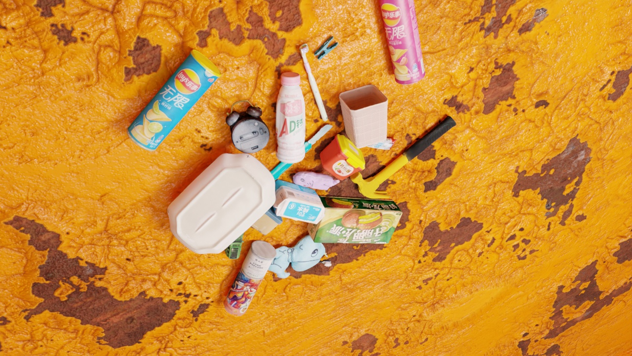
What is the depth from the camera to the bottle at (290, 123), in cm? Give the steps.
Opposite edges: (290, 72), (290, 163)
Physical size across the line of sight ~ 20.1 cm
Apparent size = 163 - 72 = 91 px
Focal length ~ 450 px
Distance = focal length * physical size / apparent size = 450 * 20.1 / 91 = 99.4 cm
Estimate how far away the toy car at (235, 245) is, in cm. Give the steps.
Opposite edges: (225, 252), (243, 234)
Physical size across the line of sight ~ 6.5 cm
Apparent size = sqrt((243 - 225)**2 + (252 - 234)**2) = 25 px
Distance = focal length * physical size / apparent size = 450 * 6.5 / 25 = 117.0 cm
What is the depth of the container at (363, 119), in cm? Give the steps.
Opposite edges: (363, 85), (363, 147)
Physical size across the line of sight ~ 14.1 cm
Apparent size = 147 - 85 = 62 px
Distance = focal length * physical size / apparent size = 450 * 14.1 / 62 = 102.3 cm
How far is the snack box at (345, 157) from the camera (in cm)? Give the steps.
Opposite edges: (331, 141), (361, 170)
Physical size across the line of sight ~ 10.2 cm
Apparent size = sqrt((361 - 331)**2 + (170 - 141)**2) = 42 px
Distance = focal length * physical size / apparent size = 450 * 10.2 / 42 = 109.3 cm
